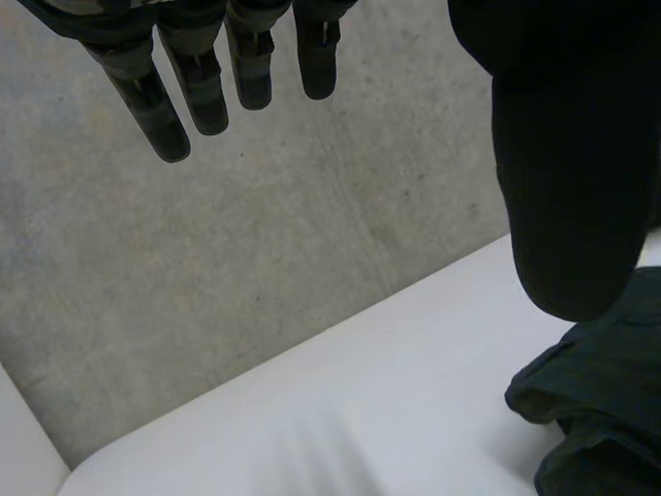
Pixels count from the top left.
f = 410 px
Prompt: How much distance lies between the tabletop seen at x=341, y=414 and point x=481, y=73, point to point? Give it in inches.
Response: That's roughly 25.0 inches.

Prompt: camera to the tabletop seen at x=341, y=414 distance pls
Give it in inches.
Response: I'd say 16.7 inches.

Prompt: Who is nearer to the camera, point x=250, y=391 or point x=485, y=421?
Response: Point x=485, y=421, by the look of it.

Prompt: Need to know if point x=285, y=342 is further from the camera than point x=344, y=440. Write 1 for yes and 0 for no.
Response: 1

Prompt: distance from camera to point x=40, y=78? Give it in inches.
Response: Close to 21.9 inches.

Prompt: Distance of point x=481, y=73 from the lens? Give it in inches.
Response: 28.7 inches, roughly.

